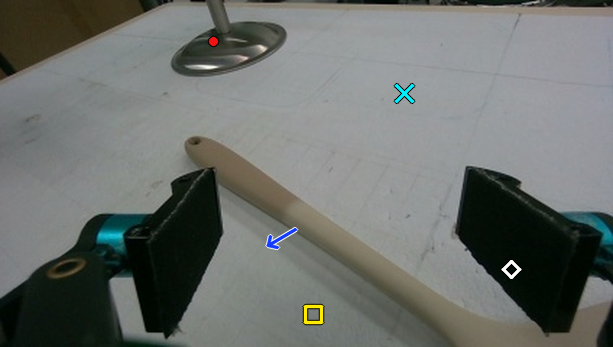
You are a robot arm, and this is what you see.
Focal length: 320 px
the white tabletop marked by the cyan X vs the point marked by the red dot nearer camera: white tabletop marked by the cyan X
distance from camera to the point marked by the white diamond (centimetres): 8
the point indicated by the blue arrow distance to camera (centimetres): 18
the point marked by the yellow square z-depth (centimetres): 14
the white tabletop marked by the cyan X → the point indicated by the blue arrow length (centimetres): 17
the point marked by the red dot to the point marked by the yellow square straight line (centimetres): 35
